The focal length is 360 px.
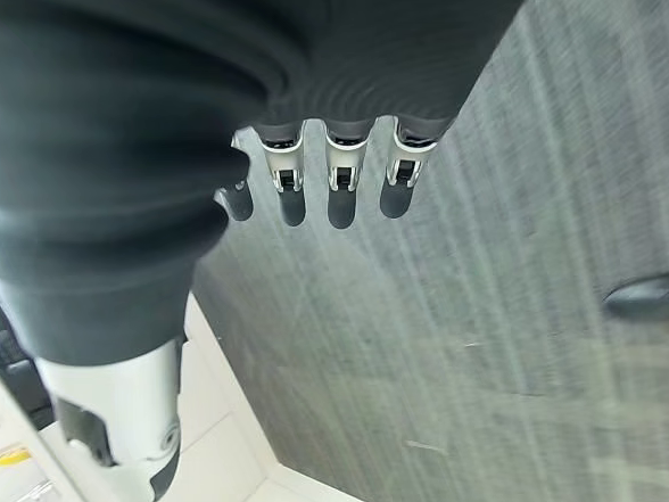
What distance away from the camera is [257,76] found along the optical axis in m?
0.062

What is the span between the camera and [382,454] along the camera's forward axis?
45.81 inches

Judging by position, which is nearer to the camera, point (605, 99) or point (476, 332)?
point (605, 99)

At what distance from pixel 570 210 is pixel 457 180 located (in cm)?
17.8

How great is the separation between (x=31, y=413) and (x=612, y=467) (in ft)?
5.186

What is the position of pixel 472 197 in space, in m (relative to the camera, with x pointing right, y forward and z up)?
(0.246, 0.666, 0.094)

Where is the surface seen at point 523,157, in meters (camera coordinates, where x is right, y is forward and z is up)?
(0.298, 0.599, 0.146)

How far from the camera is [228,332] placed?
1446 millimetres

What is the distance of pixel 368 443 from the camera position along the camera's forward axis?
1184mm

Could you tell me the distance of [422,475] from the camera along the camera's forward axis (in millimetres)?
1083

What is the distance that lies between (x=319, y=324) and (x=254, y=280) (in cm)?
27.3

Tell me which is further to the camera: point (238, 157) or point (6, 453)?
point (6, 453)

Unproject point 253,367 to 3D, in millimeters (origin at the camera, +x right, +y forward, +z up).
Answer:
(-340, 1447, -487)

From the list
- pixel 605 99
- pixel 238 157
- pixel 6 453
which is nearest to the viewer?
pixel 238 157

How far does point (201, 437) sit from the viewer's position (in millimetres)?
1471

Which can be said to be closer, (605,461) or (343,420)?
(605,461)

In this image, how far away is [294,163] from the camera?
0.144m

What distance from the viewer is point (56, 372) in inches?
2.44

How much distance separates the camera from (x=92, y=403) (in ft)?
0.218

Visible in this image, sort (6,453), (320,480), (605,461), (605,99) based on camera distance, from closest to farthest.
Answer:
(605,99), (605,461), (6,453), (320,480)

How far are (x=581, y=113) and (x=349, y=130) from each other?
558mm

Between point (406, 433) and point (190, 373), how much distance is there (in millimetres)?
945

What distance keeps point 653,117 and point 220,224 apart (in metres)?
0.633
